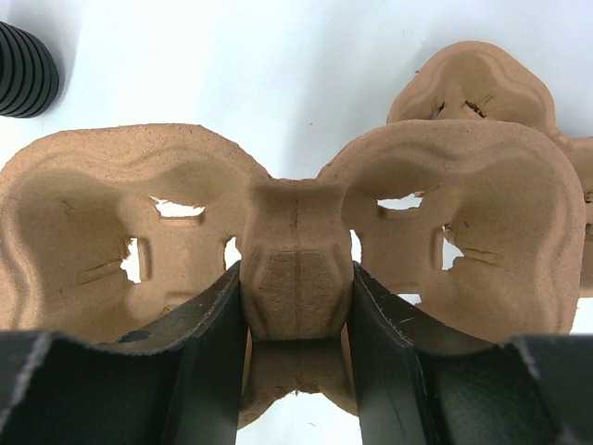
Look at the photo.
For this image, is the spot at 202,162 less than 5.9 cm away from the camera? Answer yes or no. no
Find the depth of the spot at 323,368. about 12.1 cm
I want to know how far the spot at 323,368 is from the spot at 427,39. about 31.0 cm
If I'm looking through this camera, how far away is the spot at 285,83? about 34.7 cm
Which is more close to camera, the spot at 427,39 or the spot at 216,246? the spot at 216,246
